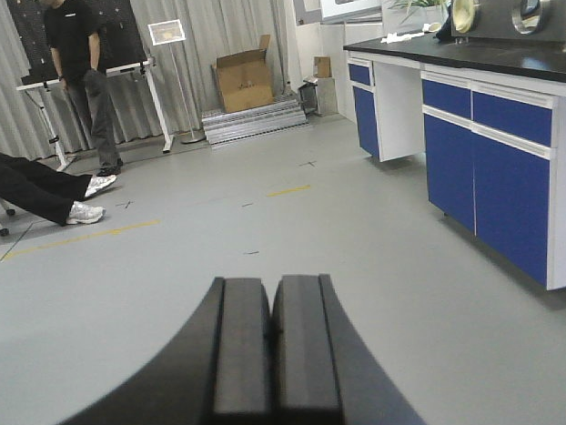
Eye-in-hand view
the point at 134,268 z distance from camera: 2.194 m
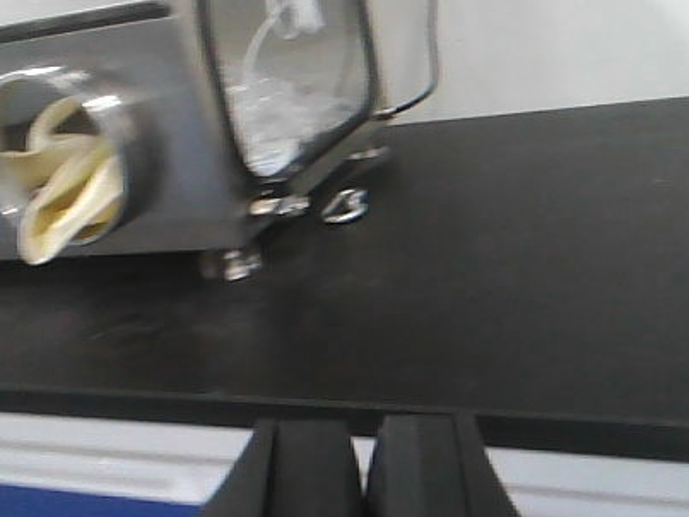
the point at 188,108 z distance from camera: 0.683 m
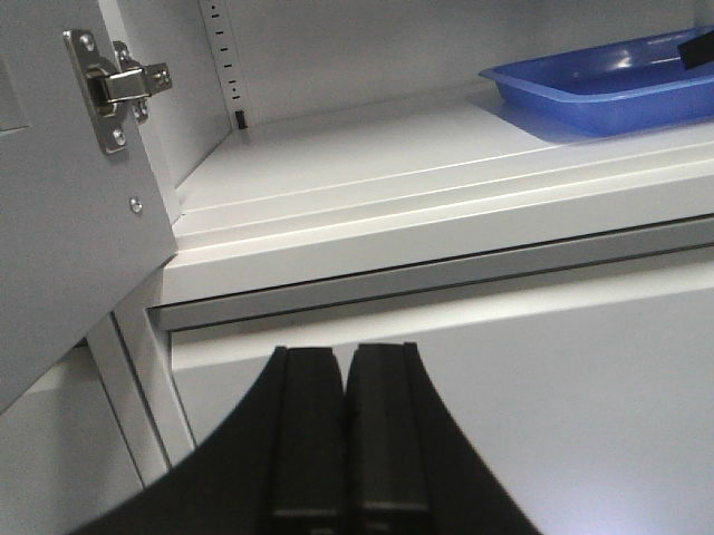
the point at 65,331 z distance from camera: 0.224 m
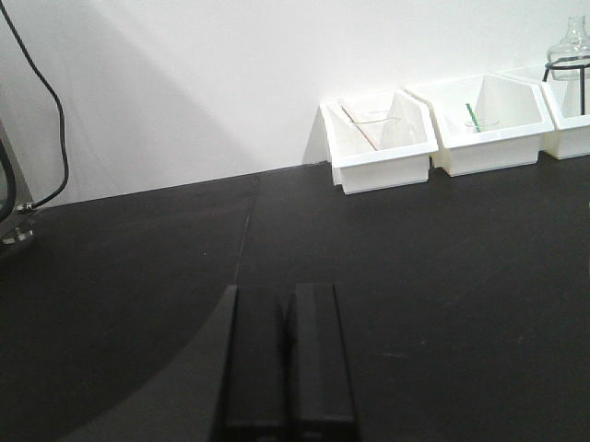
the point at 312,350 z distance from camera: 0.088 m
